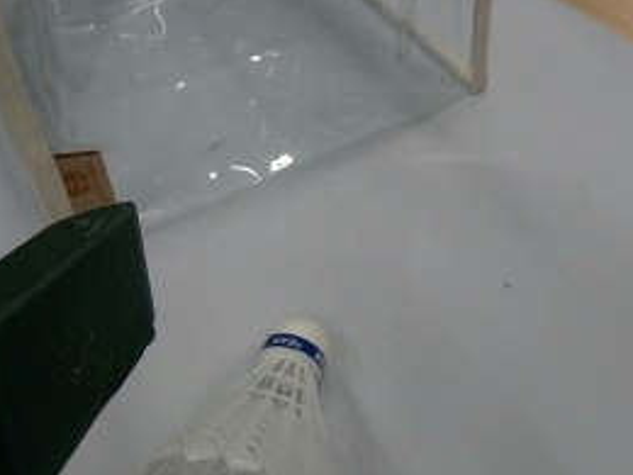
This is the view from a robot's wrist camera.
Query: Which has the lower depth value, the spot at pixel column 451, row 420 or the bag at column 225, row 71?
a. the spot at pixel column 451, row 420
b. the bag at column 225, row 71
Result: a. the spot at pixel column 451, row 420
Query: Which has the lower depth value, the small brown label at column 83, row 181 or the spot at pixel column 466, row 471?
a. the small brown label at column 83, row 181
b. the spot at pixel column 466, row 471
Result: b. the spot at pixel column 466, row 471
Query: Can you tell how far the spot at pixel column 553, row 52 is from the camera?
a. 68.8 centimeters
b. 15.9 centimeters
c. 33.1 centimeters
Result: c. 33.1 centimeters
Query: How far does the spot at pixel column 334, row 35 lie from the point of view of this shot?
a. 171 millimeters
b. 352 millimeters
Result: b. 352 millimeters
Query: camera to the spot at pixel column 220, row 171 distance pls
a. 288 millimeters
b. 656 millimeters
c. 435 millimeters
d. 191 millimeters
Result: a. 288 millimeters
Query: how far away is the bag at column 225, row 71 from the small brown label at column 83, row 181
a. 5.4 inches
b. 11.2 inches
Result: a. 5.4 inches
